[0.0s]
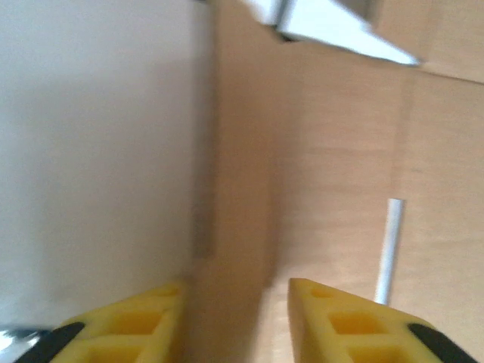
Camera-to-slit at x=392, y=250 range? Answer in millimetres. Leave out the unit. 130
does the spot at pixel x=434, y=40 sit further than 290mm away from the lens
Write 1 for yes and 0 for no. 0
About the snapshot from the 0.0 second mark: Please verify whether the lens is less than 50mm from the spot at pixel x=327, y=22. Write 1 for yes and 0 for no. 0
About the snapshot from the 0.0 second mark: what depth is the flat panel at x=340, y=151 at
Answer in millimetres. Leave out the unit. 110
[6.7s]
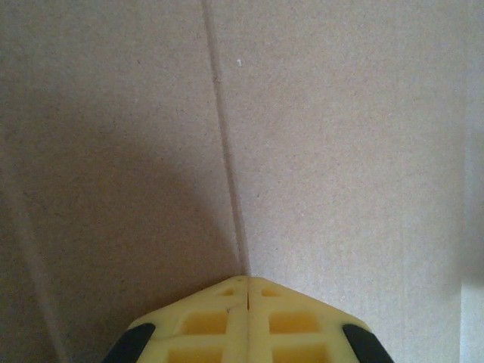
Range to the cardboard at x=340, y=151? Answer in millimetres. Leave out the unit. 114
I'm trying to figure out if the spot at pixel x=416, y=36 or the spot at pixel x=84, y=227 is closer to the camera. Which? spot at pixel x=84, y=227
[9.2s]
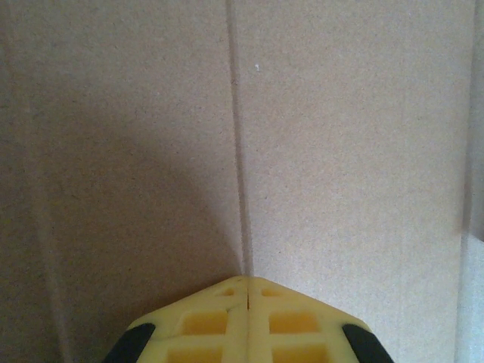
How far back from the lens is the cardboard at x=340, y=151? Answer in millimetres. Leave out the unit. 113
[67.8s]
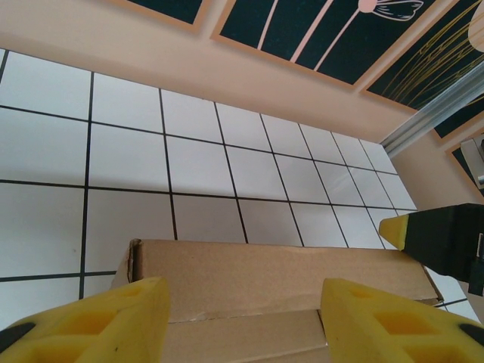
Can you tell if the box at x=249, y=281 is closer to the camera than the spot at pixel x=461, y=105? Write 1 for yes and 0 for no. 1
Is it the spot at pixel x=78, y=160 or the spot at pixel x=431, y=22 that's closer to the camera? spot at pixel x=78, y=160
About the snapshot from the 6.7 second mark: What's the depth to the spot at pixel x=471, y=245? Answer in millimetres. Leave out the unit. 195
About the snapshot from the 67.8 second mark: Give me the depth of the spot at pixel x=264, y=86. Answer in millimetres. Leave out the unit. 552
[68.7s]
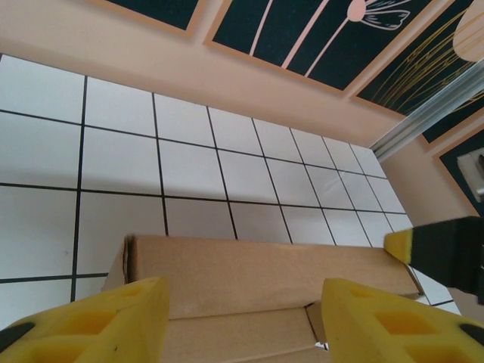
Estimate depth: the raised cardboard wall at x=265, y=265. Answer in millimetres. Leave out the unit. 221
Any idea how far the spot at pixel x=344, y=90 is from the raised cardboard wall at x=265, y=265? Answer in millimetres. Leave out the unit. 512
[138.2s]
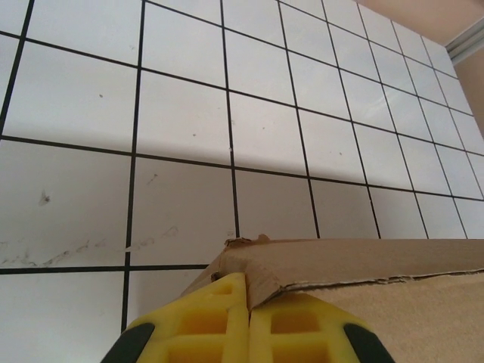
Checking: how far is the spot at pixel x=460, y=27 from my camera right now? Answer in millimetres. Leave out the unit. 694
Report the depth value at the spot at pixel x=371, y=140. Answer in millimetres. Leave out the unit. 443
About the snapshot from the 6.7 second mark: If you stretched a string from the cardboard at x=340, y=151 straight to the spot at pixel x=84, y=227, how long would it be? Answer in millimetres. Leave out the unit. 90
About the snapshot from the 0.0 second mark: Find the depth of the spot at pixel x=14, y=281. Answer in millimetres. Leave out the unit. 77
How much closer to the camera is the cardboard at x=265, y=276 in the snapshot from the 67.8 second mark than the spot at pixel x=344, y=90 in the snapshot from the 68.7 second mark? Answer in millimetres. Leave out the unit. 416
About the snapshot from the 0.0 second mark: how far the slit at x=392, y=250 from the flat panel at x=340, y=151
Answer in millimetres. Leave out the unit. 54
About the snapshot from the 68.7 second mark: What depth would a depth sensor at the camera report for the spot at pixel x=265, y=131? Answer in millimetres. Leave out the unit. 596
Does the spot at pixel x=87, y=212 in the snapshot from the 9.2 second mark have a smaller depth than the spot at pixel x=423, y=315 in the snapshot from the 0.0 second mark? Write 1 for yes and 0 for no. 1
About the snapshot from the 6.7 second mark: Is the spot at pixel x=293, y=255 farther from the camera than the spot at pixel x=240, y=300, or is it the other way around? spot at pixel x=293, y=255
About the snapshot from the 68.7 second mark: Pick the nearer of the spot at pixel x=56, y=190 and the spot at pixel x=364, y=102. spot at pixel x=56, y=190
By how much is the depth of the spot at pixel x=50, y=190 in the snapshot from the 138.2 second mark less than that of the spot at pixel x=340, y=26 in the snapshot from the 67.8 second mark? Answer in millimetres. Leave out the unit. 252
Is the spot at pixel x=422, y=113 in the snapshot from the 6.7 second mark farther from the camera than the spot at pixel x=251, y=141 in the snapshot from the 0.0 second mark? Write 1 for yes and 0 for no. 1
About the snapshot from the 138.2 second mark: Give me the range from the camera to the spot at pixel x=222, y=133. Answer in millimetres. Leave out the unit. 324
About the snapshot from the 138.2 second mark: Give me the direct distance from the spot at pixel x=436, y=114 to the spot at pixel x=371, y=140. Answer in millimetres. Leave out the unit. 230
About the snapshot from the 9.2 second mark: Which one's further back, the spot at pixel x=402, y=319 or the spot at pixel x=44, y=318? spot at pixel x=402, y=319
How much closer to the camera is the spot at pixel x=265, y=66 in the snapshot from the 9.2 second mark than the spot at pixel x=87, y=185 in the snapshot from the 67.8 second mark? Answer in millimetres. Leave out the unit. 251
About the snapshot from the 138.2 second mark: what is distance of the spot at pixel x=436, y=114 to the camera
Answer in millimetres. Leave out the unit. 568
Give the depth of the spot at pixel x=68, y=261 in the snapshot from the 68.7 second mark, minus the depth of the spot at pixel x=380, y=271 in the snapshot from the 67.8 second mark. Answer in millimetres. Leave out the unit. 41
